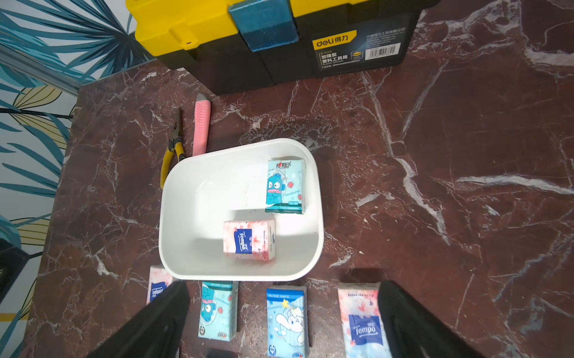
**Question:** Which way — left or right — should the gripper slide to avoid the pink pack seen at (x=249, y=240)?
**Answer:** Right

**Question:** Should the teal pack seen at (x=285, y=186) go down or up in the frame in order to reach the pink pack seen at (x=249, y=240)?
**Answer:** Down

**Question:** Relative to the teal pack seen at (x=285, y=186), how far left/right, up/down and forward/back is the toolbox seen at (x=279, y=46), using the camera's directions? [cm]
**Answer:** Left 0.8 cm; up 17.6 cm; back 1.6 cm

